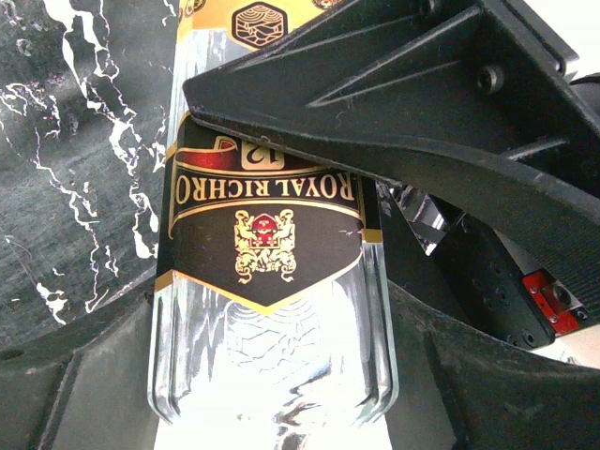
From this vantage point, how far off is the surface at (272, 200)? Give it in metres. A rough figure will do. Close to 0.10 metres.
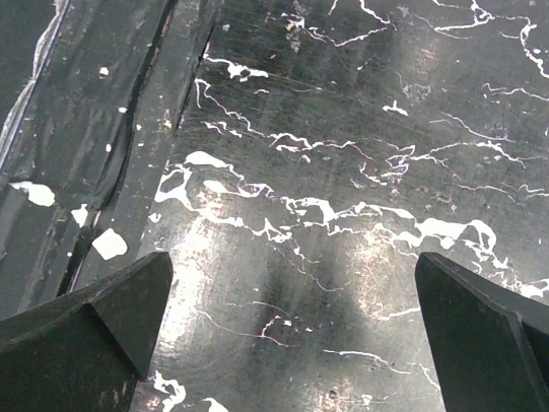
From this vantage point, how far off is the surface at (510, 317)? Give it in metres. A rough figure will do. Close to 0.08 metres.
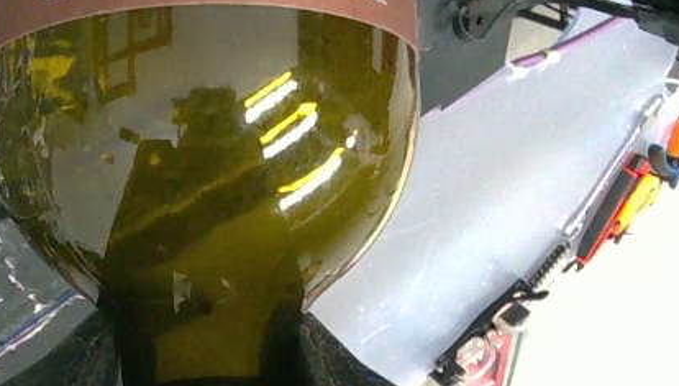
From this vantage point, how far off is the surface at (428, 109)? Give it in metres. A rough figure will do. Close to 0.48 metres.
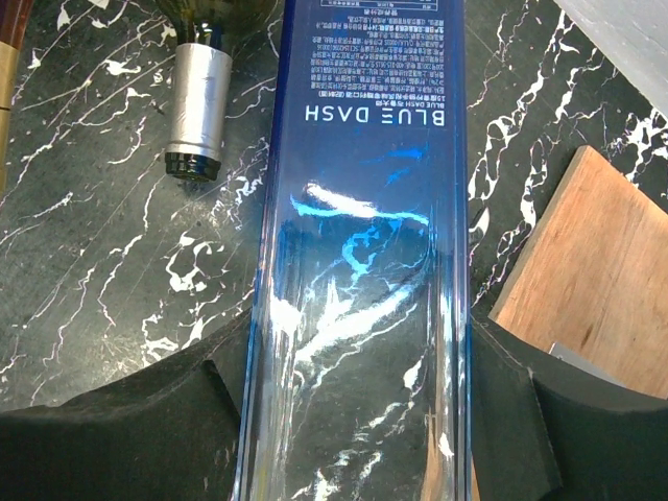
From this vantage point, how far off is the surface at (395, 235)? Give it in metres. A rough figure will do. Close to 0.12 metres.
